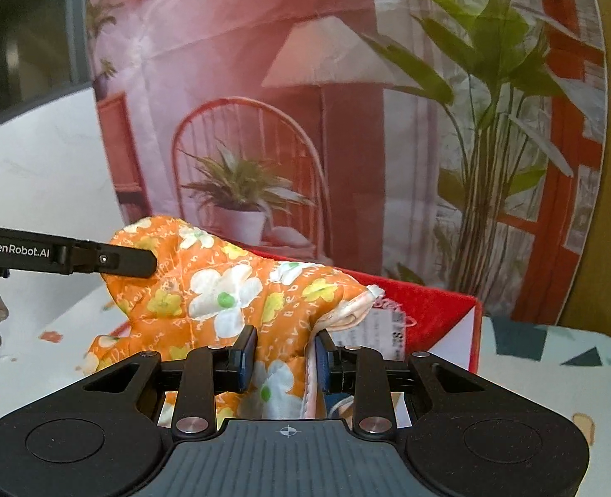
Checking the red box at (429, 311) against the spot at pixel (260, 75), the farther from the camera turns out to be the spot at pixel (260, 75).
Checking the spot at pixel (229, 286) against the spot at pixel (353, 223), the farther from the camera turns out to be the spot at pixel (353, 223).
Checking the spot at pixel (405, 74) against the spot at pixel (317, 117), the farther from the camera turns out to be the spot at pixel (317, 117).
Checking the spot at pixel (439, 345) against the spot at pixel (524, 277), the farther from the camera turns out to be the spot at pixel (524, 277).
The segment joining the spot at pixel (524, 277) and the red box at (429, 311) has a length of 352 millimeters.
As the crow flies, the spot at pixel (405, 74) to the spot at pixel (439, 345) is 413 millimeters.
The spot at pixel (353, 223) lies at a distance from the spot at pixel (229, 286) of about 489 millimeters.
